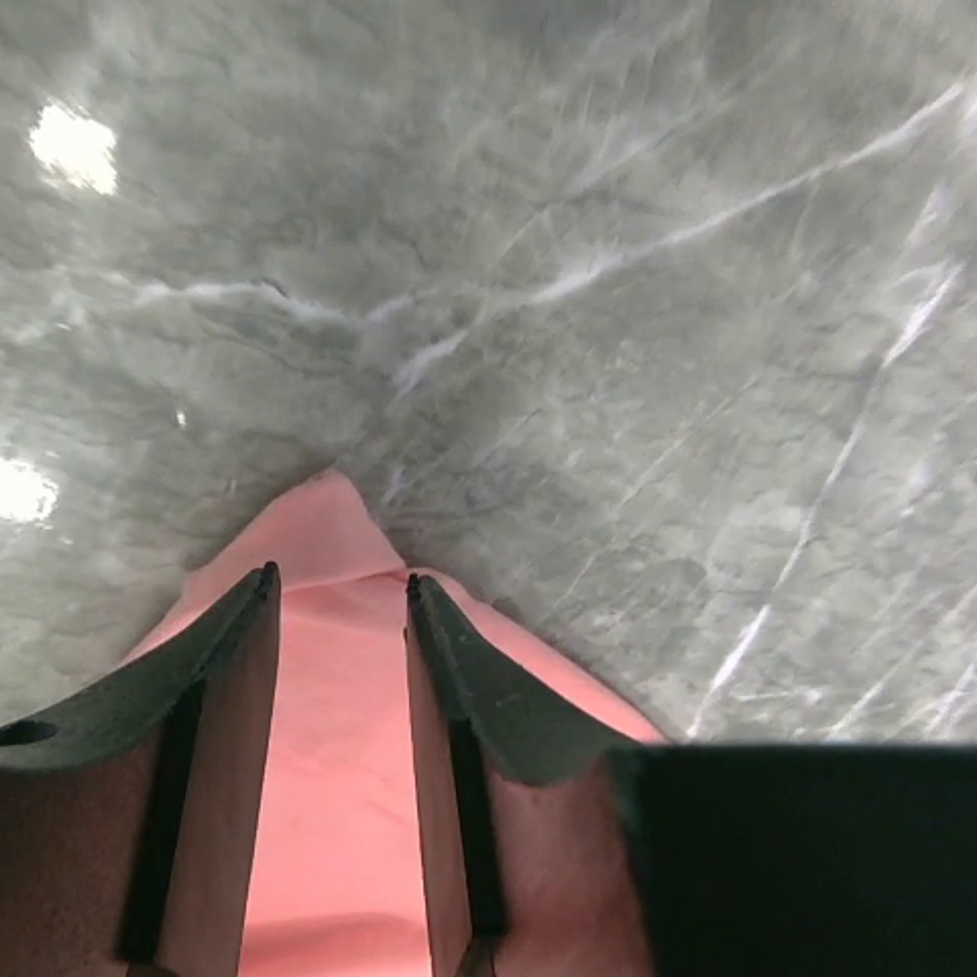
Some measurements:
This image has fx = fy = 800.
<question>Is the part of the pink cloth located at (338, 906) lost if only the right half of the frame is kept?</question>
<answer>Yes.</answer>
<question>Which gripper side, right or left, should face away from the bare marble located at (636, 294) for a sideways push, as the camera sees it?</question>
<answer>Left.</answer>
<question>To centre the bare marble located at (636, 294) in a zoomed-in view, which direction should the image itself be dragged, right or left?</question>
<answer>Left.</answer>
